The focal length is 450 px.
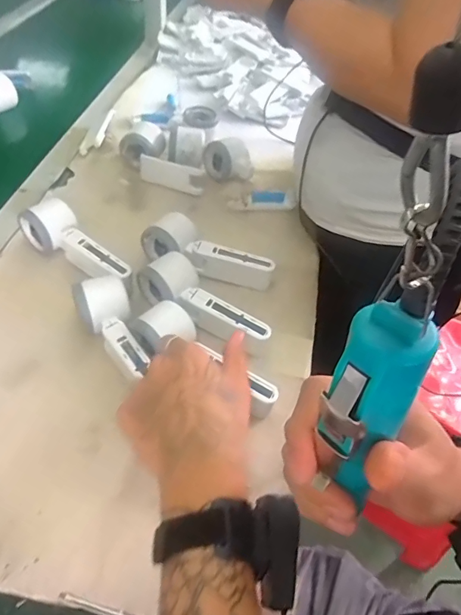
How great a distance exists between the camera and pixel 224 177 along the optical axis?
27.12 inches

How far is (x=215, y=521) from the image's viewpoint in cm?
27.6

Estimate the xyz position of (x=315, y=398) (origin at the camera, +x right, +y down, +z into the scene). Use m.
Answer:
(0.044, 0.047, 0.232)

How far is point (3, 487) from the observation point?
0.39m

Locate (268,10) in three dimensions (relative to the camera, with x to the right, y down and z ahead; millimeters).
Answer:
(40, -309, 464)

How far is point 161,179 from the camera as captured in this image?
0.66 meters

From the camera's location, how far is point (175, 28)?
39.32 inches

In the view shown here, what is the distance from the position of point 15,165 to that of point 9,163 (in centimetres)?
1.9

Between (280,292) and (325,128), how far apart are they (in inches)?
7.96

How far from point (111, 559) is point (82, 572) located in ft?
0.07

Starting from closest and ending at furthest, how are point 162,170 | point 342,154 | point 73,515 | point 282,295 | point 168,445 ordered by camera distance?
point 168,445 < point 73,515 < point 342,154 < point 282,295 < point 162,170

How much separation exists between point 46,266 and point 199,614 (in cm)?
43.6

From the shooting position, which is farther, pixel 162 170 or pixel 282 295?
pixel 162 170

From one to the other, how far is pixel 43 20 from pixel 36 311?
1431 millimetres

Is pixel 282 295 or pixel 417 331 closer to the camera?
pixel 417 331

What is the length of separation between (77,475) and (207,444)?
0.552ft

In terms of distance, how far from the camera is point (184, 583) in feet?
0.85

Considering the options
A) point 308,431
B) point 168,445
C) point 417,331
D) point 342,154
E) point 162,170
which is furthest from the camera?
point 162,170

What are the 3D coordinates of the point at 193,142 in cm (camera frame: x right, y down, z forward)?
(-5.5, -24.3, 65.7)

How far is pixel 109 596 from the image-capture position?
34.4 centimetres

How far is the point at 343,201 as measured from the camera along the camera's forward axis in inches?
20.75

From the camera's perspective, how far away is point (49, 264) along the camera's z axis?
55.8cm

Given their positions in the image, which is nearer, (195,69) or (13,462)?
(13,462)
